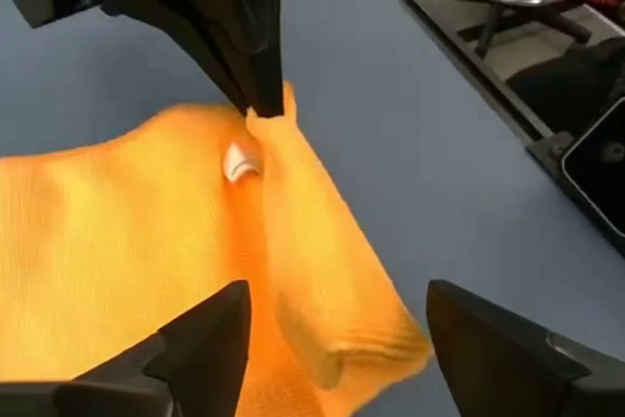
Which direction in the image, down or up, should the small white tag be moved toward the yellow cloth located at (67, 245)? Down
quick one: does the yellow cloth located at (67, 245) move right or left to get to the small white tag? Right
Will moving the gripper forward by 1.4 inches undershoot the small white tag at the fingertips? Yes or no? Yes
